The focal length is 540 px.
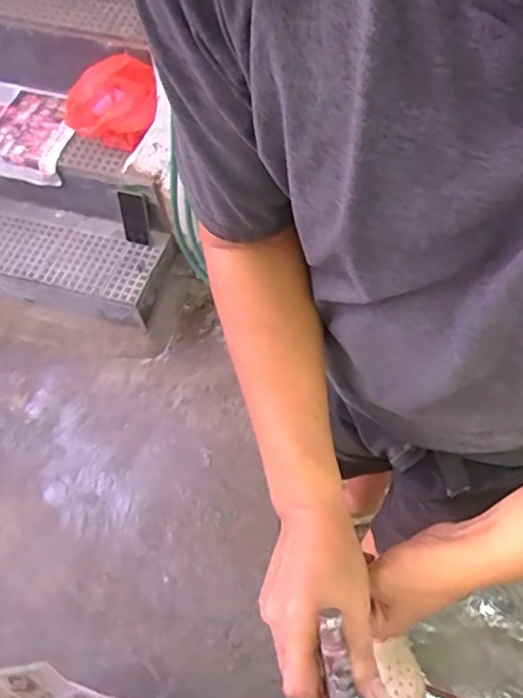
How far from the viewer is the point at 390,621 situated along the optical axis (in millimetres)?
430

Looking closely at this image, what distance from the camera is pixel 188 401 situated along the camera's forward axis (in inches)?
61.06

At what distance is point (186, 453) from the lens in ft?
4.883

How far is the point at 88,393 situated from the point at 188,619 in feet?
2.243

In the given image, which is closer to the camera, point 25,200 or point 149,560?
point 149,560

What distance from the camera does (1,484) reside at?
1529mm

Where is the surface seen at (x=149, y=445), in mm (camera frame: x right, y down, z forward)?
(-298, 257, 1467)

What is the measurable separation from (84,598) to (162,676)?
279 mm

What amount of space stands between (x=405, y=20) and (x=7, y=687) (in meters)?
1.069

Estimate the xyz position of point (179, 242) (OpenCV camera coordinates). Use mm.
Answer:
(-234, -306, 1566)

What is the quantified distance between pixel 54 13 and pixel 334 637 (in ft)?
5.160

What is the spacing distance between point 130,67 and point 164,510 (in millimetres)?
1123

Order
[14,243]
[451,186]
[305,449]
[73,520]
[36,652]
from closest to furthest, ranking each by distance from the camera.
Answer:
[451,186]
[305,449]
[36,652]
[73,520]
[14,243]

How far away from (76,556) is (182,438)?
39.0 cm

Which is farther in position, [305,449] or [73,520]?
[73,520]

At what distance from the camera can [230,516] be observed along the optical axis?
1.351m

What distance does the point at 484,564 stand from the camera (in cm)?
40.4

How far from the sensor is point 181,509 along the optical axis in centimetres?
141.8

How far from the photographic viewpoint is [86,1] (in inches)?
55.04

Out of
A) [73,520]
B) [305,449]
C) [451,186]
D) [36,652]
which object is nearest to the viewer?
[451,186]

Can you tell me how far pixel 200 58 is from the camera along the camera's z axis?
0.912 ft

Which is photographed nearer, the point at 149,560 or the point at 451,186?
the point at 451,186

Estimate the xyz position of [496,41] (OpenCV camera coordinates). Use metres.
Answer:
(0.087, -0.114, 0.196)
